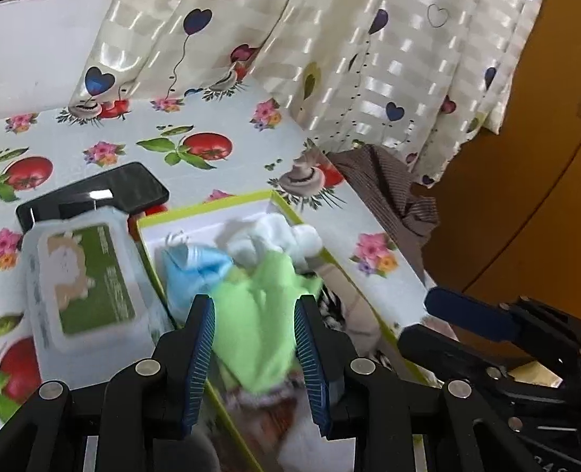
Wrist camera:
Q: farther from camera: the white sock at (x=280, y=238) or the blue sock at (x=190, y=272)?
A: the white sock
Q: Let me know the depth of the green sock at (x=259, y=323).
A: 21.2 cm
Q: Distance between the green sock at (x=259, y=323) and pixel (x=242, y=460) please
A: 10.5 cm
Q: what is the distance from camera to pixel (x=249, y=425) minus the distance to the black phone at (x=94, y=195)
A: -10.5 cm
